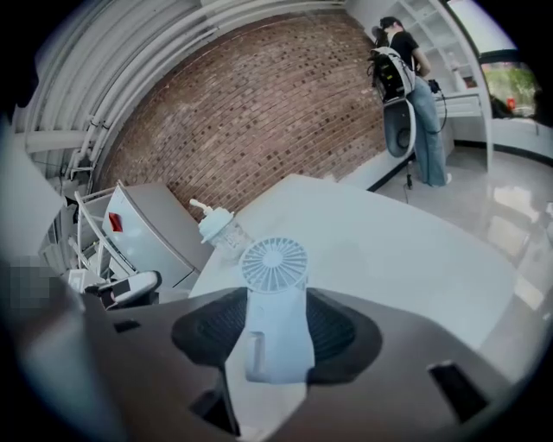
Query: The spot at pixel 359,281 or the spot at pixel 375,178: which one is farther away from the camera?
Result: The spot at pixel 375,178.
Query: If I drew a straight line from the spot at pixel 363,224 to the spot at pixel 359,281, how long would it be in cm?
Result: 9.9 cm.
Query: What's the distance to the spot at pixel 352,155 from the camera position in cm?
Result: 124.3 cm.
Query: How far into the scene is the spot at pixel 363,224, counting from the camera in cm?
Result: 18.9 cm.
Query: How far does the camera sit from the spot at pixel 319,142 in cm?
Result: 116.9 cm.
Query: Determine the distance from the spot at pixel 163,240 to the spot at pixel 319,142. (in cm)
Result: 159.8 cm.
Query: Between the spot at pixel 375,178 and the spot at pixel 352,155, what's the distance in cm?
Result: 44.6 cm.
